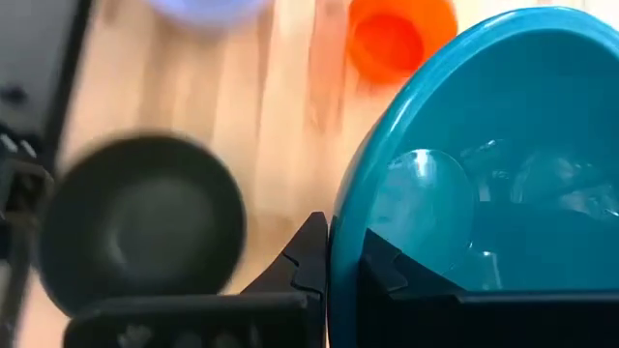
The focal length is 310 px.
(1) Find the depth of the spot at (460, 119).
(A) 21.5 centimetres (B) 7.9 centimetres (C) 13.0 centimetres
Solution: C
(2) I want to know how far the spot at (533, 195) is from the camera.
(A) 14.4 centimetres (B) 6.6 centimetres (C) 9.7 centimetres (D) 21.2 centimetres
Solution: A
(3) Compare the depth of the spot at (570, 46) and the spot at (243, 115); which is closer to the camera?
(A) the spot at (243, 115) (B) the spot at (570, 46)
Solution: B
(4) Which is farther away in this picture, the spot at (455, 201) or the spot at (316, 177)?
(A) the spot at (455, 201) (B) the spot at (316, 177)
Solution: B
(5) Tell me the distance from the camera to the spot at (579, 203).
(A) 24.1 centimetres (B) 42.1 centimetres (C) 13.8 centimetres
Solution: C
